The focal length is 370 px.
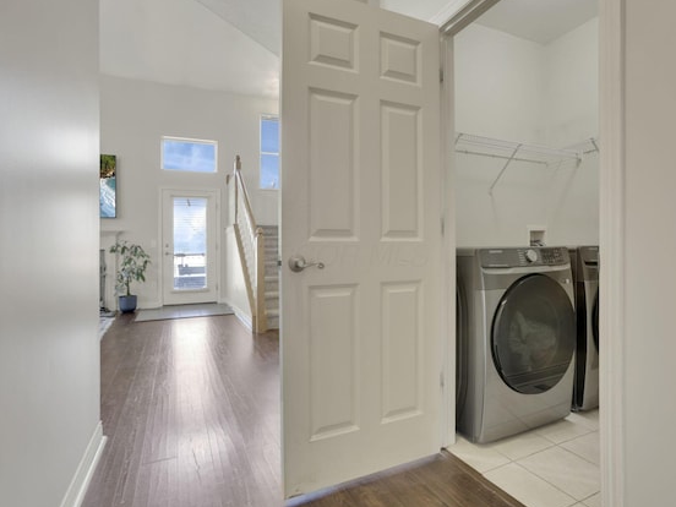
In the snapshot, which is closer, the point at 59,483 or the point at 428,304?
the point at 59,483

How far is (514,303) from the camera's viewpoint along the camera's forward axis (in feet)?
6.20

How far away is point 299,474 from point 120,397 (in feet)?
5.56

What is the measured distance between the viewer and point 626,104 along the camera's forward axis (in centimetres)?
96

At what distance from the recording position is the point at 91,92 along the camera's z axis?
1799 millimetres

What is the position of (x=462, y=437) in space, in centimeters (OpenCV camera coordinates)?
(67, 99, 194)

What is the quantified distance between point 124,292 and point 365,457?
575 centimetres

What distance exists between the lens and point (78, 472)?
59.7 inches

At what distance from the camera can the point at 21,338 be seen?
105 cm

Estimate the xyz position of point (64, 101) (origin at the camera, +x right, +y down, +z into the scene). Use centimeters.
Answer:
(-104, -58, 143)

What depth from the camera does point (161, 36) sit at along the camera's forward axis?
5144mm

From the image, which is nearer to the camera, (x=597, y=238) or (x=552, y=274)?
(x=552, y=274)

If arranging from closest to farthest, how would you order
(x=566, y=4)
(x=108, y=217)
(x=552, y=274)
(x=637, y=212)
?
(x=637, y=212), (x=552, y=274), (x=566, y=4), (x=108, y=217)

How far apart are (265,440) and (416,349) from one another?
37.6 inches

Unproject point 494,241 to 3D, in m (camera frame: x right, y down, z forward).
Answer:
(1.23, -0.09, 2.85)

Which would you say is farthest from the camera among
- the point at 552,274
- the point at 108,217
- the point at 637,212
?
the point at 108,217

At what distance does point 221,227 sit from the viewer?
267 inches

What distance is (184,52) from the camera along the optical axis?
5.52m

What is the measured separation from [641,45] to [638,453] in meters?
1.08

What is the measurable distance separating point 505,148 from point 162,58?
17.5 ft

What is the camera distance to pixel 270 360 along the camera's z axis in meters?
3.35

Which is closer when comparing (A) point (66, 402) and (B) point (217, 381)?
(A) point (66, 402)

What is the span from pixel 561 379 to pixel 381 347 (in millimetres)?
1201
